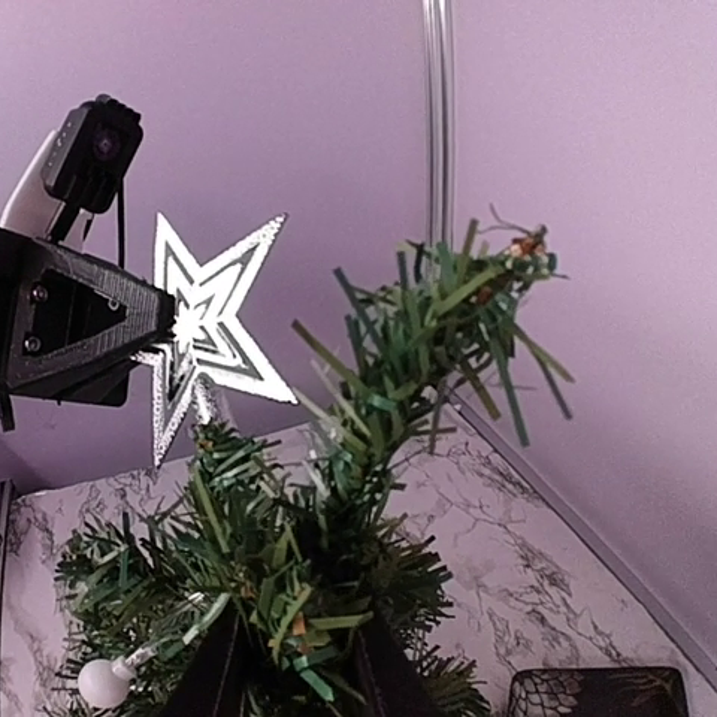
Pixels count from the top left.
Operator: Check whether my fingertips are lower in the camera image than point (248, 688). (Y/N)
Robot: N
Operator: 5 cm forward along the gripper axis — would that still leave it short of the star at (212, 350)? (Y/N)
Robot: Y
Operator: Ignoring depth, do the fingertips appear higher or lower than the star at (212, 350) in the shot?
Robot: lower
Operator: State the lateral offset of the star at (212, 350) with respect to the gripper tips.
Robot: left: 1.0 in
